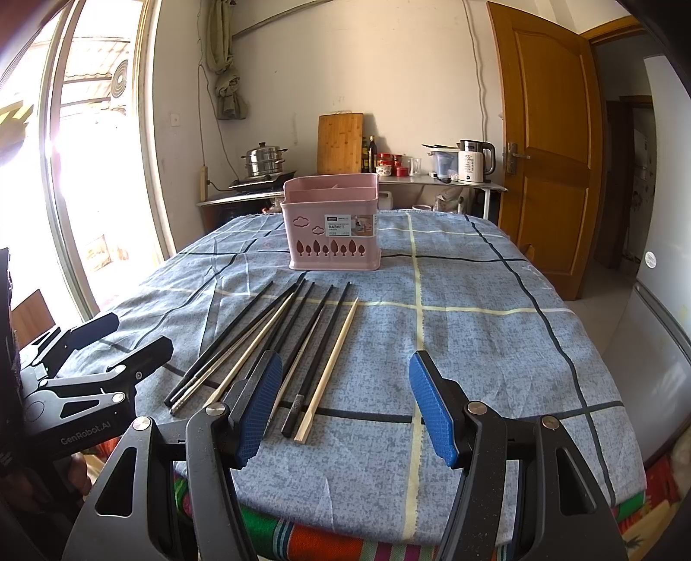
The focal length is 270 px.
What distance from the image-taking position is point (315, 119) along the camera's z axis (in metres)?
1.568

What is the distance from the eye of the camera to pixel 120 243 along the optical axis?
2.507 meters

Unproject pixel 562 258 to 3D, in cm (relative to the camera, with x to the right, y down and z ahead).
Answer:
(144.6, -20.9, 130.9)

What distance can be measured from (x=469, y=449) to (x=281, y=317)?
10.53 inches

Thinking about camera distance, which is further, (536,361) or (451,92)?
(451,92)

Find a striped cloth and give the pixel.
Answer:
(324, 539)

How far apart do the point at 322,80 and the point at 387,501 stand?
2041 millimetres

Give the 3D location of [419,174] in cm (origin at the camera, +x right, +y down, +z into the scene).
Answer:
(48.5, -74.2, 155.7)

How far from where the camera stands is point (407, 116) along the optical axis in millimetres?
1443

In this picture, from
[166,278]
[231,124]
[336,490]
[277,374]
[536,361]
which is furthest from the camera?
[231,124]

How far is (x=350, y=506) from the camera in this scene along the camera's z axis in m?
0.122

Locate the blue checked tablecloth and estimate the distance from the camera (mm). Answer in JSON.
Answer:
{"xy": [496, 345], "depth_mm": 239}

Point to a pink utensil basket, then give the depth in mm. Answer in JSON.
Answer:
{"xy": [331, 225], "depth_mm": 386}

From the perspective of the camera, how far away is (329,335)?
27.7 centimetres

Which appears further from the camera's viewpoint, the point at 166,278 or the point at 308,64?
the point at 308,64

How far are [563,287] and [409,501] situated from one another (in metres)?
1.963

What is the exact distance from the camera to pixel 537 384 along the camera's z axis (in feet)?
0.594

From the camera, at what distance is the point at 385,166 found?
5.031 ft

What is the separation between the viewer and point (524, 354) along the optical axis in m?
0.220

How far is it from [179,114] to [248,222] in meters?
1.220
